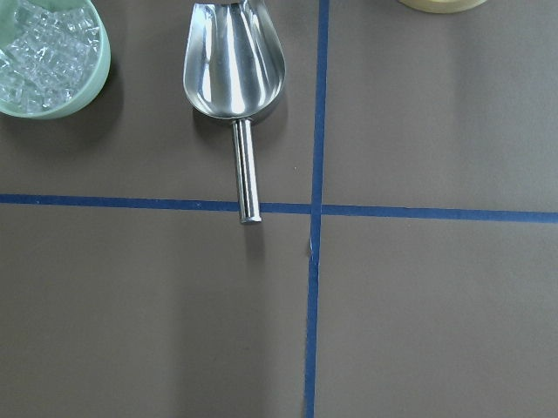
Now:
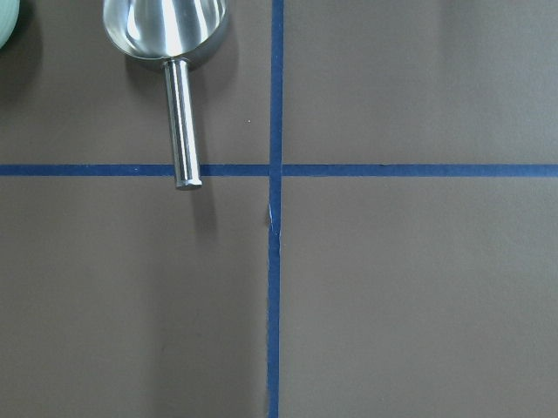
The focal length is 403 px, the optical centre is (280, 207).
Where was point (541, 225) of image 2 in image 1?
[540, 263]
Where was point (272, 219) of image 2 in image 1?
[312, 251]
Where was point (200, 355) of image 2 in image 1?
[246, 366]
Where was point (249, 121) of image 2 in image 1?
[295, 168]
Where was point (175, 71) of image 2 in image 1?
[241, 128]
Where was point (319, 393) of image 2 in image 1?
[349, 403]
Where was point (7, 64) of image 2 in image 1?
[93, 113]
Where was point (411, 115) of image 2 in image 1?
[431, 167]
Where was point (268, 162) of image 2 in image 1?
[310, 202]
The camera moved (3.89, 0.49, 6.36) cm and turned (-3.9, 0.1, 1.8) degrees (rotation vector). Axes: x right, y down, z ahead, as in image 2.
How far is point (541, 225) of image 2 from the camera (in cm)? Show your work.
In image 1: (540, 263)
Lens distortion: small
With the camera's turn undone = (540, 263) rotated by (3.9, -0.1, -1.8) degrees = (539, 227)
Disparity in x = 539 - 541 = -2 px, too small to triangulate
Depth: about 32.3 cm
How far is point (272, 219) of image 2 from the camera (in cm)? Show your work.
In image 1: (312, 251)
Lens distortion: small
With the camera's turn undone = (312, 251) rotated by (3.9, -0.1, -1.8) degrees = (312, 222)
Disparity in x = 312 - 272 = 40 px
Pixels from centre = 312 - 280 = 32 px
Depth = (focal length * move right - pixels from centre * move ahead) / disparity = (403 * 3.89 - 32 * 6.36) / 40 = (1567.67 - 203.52) / 40 = 1364.15 / 40 = 34.1 cm
